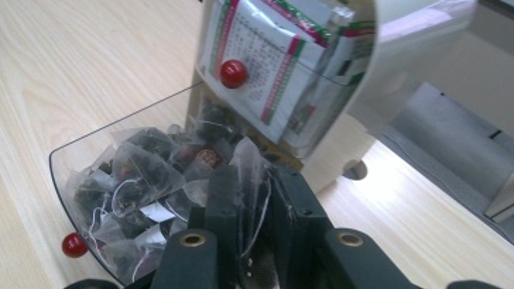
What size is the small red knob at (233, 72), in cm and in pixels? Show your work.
Real size ≈ 1.6 cm
Edge pixels: (233, 59), (233, 88)
Apparent size = 88 - 59 = 29 px
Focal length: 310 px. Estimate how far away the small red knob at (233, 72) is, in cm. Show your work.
Depth = focal length · real size / apparent size = 310 · 1.6 / 29 = 17.1 cm
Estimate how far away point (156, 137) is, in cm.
24.1
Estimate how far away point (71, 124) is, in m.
0.316
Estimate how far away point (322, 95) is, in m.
0.169
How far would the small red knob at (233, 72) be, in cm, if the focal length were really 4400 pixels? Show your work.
Depth = focal length · real size / apparent size = 4400 · 1.6 / 29 = 242.8 cm
